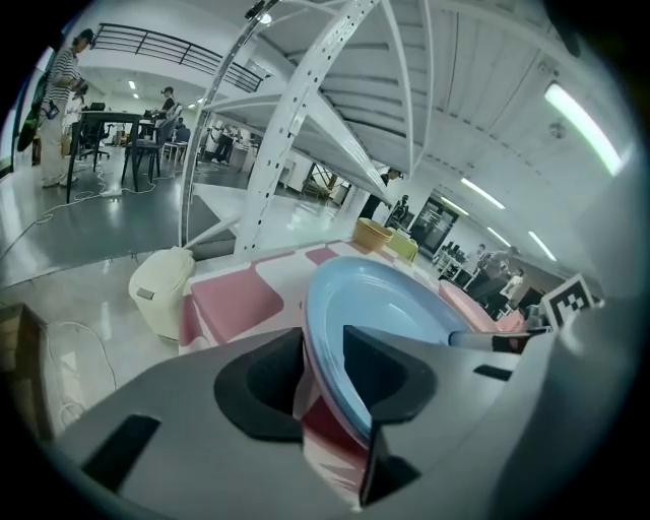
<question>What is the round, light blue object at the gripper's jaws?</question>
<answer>It is a plate.</answer>
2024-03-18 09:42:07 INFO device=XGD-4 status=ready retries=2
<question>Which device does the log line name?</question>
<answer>The log line names the device XGD-4.</answer>
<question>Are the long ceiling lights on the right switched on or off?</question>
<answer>Switched on</answer>
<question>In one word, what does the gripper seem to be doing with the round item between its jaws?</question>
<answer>Grasping</answer>
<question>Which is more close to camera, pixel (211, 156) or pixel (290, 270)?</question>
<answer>pixel (290, 270)</answer>
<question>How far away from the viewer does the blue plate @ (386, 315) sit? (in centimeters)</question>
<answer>16.0</answer>
